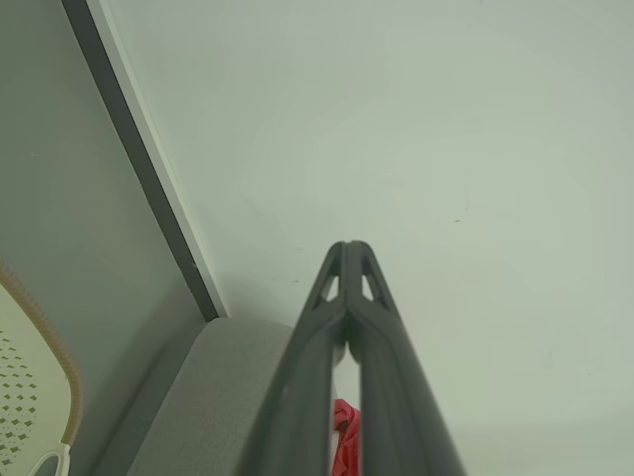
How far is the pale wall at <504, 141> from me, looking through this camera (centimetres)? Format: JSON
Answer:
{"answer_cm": 59.1}
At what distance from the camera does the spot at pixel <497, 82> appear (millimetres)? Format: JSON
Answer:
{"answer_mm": 545}
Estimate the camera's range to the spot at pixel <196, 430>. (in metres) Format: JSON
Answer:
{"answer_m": 0.592}
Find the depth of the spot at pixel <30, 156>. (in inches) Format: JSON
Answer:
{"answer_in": 20.9}
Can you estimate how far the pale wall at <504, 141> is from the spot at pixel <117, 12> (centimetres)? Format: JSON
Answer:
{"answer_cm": 63.5}
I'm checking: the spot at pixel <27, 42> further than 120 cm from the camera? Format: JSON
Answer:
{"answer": false}
